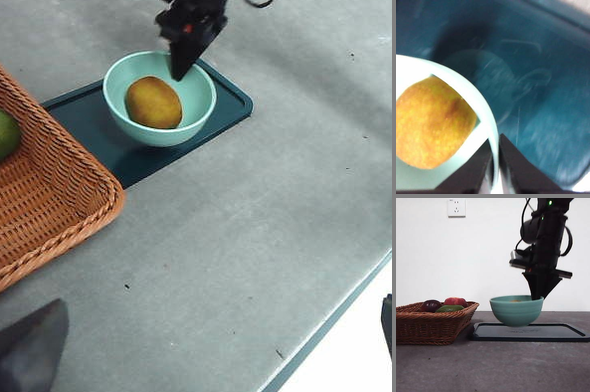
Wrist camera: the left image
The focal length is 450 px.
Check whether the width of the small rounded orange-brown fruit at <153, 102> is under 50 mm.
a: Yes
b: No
b

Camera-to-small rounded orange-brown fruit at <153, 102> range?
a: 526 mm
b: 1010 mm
a

